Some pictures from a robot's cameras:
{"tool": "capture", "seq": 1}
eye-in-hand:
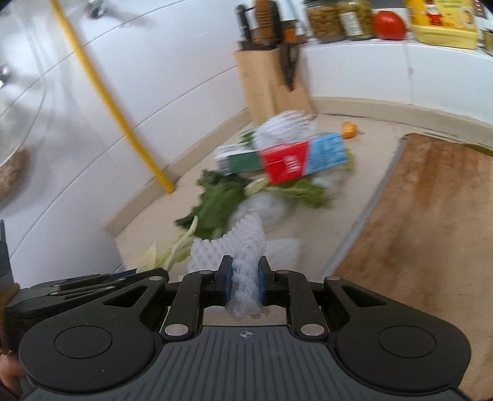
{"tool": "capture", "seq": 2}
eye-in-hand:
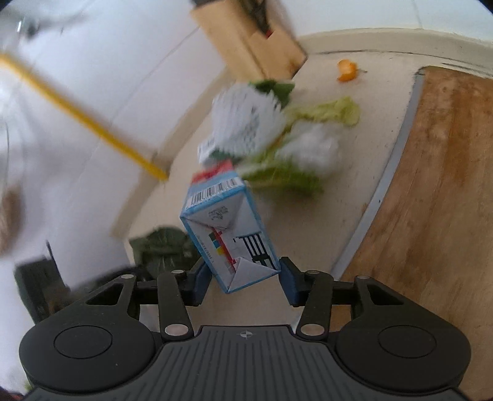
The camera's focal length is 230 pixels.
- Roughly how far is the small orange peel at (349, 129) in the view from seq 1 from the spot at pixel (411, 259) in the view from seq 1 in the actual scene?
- The Euclidean distance from the small orange peel at (349, 129) in the view from seq 1 to the spot at pixel (411, 259) in the view from seq 1 measures 28.4 centimetres.
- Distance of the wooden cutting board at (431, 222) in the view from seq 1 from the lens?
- The camera's distance to the wooden cutting board at (431, 222) in the view from seq 1 comes out to 19.2 centimetres.
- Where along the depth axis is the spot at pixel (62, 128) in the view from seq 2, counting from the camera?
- From the lens, the spot at pixel (62, 128) in the view from seq 2 is about 33.3 centimetres away.
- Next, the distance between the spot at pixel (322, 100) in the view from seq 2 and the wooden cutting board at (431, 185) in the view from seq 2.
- As the crow flies, the spot at pixel (322, 100) in the view from seq 2 to the wooden cutting board at (431, 185) in the view from seq 2 is 21.0 centimetres.
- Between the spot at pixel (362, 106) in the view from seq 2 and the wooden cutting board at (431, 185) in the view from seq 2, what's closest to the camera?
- When the spot at pixel (362, 106) in the view from seq 2 and the wooden cutting board at (431, 185) in the view from seq 2 are compared by distance to the camera, the closer is the wooden cutting board at (431, 185) in the view from seq 2.
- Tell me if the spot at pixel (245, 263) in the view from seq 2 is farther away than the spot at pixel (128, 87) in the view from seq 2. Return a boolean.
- false
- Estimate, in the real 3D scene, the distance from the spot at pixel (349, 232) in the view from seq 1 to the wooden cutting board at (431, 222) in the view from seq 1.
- The Euclidean distance from the spot at pixel (349, 232) in the view from seq 1 to the wooden cutting board at (431, 222) in the view from seq 1 measures 10.4 centimetres.
